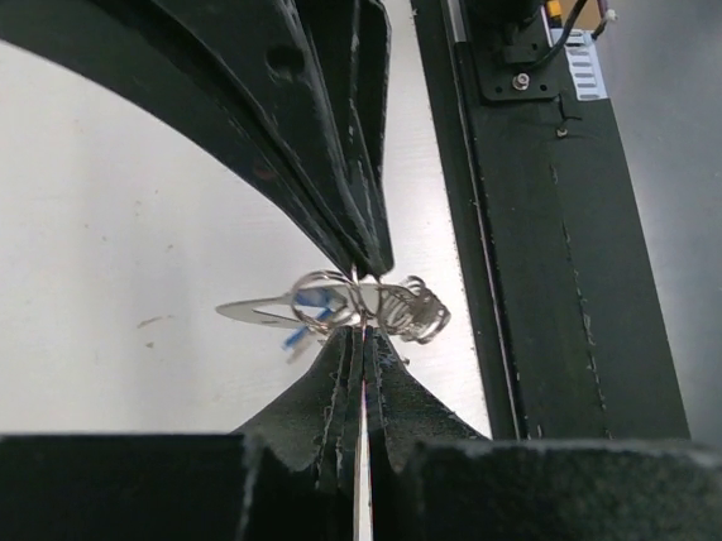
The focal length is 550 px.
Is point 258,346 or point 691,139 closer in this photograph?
point 258,346

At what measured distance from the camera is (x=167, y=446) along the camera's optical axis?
0.033m

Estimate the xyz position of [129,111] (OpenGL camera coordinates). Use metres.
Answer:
(-0.179, 0.123, -0.427)

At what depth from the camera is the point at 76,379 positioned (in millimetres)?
378

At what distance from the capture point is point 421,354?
40.3 centimetres

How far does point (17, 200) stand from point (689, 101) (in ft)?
1.835

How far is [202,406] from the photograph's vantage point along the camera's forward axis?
1.251 ft

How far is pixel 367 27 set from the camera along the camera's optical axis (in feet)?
0.531

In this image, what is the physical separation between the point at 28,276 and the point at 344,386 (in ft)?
1.225

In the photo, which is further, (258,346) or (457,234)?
(457,234)

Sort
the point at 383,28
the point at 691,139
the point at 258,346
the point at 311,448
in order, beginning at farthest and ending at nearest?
the point at 691,139 > the point at 258,346 > the point at 383,28 > the point at 311,448

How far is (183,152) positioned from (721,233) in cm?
44.4

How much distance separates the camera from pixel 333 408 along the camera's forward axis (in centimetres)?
8.8

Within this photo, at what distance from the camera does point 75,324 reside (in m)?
0.386

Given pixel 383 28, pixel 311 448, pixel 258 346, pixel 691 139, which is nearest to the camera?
pixel 311 448

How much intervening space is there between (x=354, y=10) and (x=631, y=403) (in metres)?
0.375

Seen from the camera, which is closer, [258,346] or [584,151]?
[258,346]

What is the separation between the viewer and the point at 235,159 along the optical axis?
138mm

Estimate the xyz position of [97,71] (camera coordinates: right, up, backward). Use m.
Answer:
(-0.053, 0.040, -0.112)

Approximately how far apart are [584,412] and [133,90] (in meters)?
0.388

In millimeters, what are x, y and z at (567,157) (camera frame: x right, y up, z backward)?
(172, 94, -454)

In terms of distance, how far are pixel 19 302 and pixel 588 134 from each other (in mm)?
460

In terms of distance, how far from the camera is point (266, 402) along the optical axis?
1.268 feet
